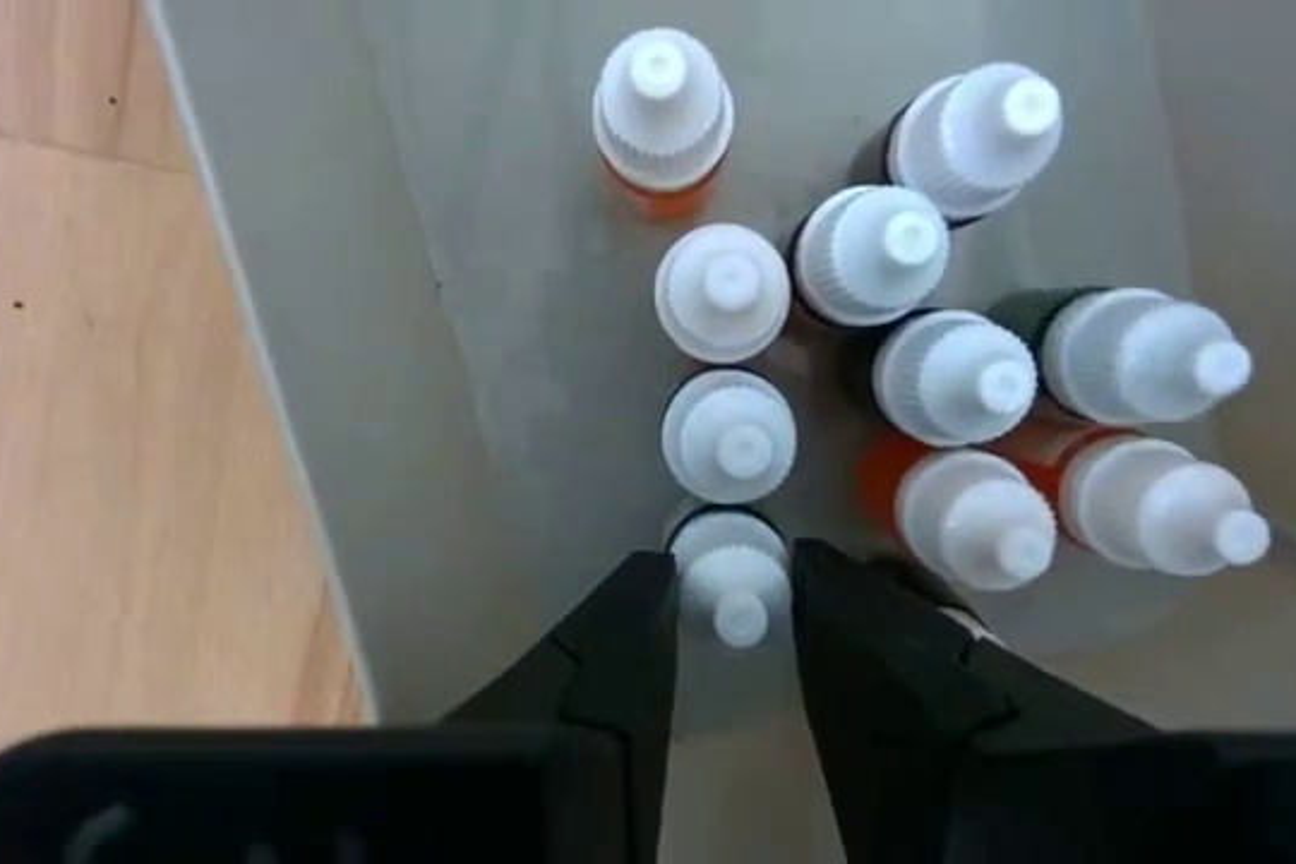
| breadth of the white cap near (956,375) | 2.0 cm |
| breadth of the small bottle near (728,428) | 1.7 cm |
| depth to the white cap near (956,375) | 9.4 cm |
